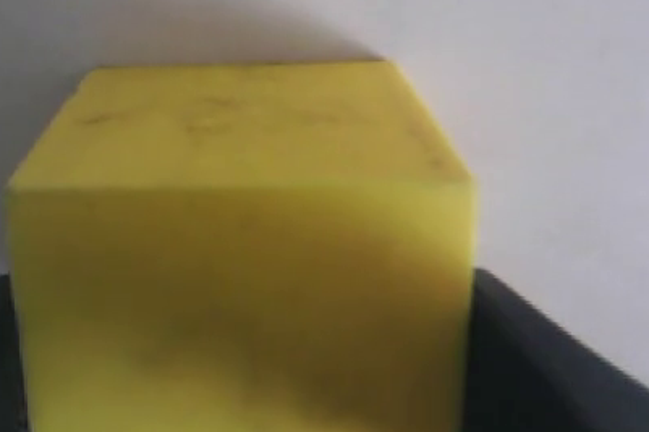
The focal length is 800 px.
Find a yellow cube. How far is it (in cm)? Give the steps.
Pixel: (240, 238)
Opposite edges: (15, 295), (470, 295)
Apparent size = 470 - 15 = 455 px
Physical size ≈ 5.4 cm
Depth = focal length * physical size / apparent size = 800 * 5.4 / 455 = 9.5 cm
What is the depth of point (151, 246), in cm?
9.3
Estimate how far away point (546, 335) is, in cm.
8.8
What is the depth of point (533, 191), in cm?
16.5
